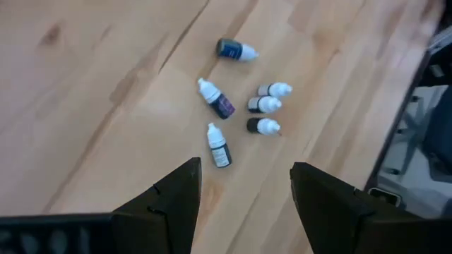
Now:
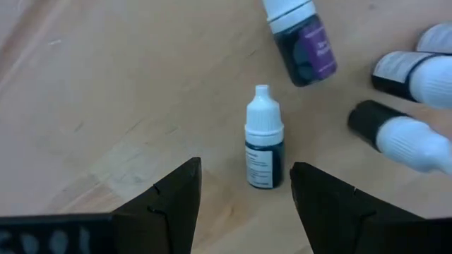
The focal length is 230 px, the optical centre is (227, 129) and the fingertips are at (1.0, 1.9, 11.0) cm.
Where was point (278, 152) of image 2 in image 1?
[226, 147]
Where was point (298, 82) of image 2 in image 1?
[223, 117]
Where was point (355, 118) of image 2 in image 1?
[248, 125]
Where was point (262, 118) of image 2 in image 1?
[215, 135]
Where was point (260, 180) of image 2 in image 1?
[223, 162]
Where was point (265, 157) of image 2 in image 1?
[222, 151]
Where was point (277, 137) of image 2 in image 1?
[224, 141]
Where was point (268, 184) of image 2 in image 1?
[227, 163]
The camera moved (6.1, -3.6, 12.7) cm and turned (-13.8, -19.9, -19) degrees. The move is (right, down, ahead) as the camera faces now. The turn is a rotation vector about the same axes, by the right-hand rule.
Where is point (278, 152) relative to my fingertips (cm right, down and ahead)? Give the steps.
Match in image 1: (226, 147)
Lens distortion: small
Corrected for the turn = (226, 147) rotated by (13.8, 19.9, 19) degrees = (312, 104)
Disparity in y = 104 − 152 = -48 px
Pixels from centre = 104 − 129 = -25 px
Depth = (focal length × move down − pixels from centre × move ahead) / disparity = (230 × (-3.6) − (-25) × 12.7) / (-48) = (-828 − (-317.5)) / (-48) = -510.5 / (-48) = 10.6 cm
Right of the camera = (x − centre x) × depth / focal length = (278 − 227) × 10.6 / 230 = 2.4 cm
Down from the camera = (y − centre y) × depth / focal length = (152 − 129) × 10.6 / 230 = 1.1 cm
From the fingertips = (right, down, depth) − fingertips = (2.4, 1.1, 10.6) − (1.0, 1.9, 11.0) = (1.4, -0.8, -0.4) cm
Between the fingers? yes
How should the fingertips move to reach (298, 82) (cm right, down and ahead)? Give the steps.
Match in image 1: (223, 117)
Lens distortion: small
Corrected for the turn = (223, 117) rotated by (13.8, 19.9, 19) degrees = (321, 71)
Disparity in x = 321 − 298 = 23 px
Pixels from centre = 321 − 227 = 94 px
Depth = (focal length × move right − pixels from centre × move ahead) / disparity = (230 × 6.1 − 94 × 12.7) / 23 = (1403 − 1193.8) / 23 = 209.2 / 23 = 9.1 cm
Right of the camera = (x − centre x) × depth / focal length = (298 − 227) × 9.1 / 230 = 2.8 cm
Down from the camera = (y − centre y) × depth / focal length = (82 − 129) × 9.1 / 230 = -1.9 cm
From the fingertips = (right, down, depth) − fingertips = (2.8, -1.9, 9.1) − (1.0, 1.9, 11.0) = (1.8, -3.8, -1.9) cm
Between the fingers? no
